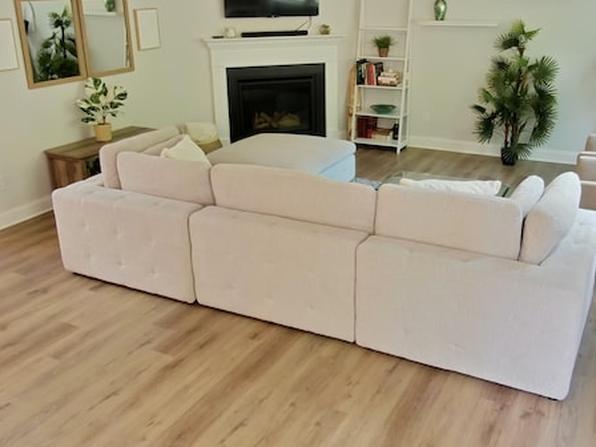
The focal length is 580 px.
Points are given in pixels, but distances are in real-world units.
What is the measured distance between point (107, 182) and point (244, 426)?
1933mm

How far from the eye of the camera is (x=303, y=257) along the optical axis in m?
2.98

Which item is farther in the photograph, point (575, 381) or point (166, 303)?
point (166, 303)

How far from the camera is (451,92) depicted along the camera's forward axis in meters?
6.47

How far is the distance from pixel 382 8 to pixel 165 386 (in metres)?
5.21

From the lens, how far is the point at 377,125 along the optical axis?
22.8 feet

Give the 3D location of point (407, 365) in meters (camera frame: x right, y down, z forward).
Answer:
(0.55, 0.71, 2.90)

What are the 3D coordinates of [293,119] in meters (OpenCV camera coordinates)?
(-0.05, -1.27, 6.96)

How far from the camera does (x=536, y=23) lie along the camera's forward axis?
5.76 meters

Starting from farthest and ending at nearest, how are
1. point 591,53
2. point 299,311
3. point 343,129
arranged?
point 343,129, point 591,53, point 299,311

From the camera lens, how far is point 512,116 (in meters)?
5.81

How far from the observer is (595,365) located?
2826mm

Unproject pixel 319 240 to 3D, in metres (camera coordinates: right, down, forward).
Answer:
(0.11, 0.08, 2.92)

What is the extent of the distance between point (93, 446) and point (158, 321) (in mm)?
975

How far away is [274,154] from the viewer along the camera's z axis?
4.63 meters

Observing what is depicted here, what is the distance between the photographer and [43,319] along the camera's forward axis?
346 centimetres

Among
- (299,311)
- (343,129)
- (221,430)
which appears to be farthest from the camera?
(343,129)

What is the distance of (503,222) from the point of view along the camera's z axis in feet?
8.48

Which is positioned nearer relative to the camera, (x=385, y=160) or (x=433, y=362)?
(x=433, y=362)

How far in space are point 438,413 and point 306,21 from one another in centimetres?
512

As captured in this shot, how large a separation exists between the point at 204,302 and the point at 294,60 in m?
3.94

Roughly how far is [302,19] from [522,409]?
5.17 m
